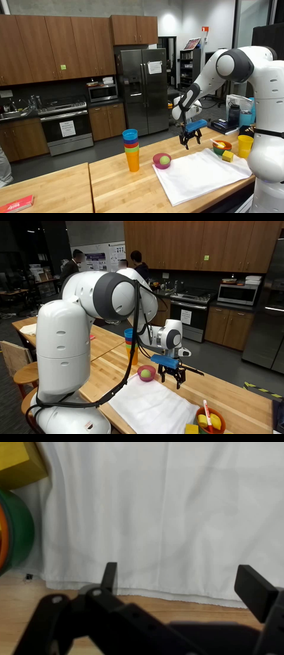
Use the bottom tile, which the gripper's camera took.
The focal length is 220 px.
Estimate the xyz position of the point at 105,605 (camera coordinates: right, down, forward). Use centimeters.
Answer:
(-1.7, 2.7, 10.1)

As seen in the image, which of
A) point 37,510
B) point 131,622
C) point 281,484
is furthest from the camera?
point 37,510

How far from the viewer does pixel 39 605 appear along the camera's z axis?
10.1 cm

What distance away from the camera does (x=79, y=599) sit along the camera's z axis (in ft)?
0.38

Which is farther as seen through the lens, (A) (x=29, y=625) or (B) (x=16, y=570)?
(B) (x=16, y=570)

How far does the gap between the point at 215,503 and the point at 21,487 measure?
0.23m

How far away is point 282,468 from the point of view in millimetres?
235

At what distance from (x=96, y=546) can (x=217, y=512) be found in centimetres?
14.6

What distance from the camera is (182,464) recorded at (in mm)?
247

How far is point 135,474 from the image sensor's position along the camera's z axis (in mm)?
250

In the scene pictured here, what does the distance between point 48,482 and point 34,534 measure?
0.06 meters

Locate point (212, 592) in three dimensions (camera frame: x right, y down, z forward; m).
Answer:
(0.082, 0.052, 0.254)

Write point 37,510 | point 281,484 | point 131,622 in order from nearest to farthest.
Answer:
point 131,622 → point 281,484 → point 37,510

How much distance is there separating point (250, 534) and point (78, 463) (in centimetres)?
21.4

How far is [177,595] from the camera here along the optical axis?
260 mm

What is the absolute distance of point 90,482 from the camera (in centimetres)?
25.6

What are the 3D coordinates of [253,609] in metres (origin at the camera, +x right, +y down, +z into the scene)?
(0.070, 0.038, 0.137)

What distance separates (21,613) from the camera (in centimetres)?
29.0

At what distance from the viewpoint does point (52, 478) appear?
0.26 m

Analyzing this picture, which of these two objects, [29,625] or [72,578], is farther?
[72,578]

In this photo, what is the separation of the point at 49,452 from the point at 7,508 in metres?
0.09

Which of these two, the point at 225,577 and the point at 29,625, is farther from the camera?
the point at 225,577
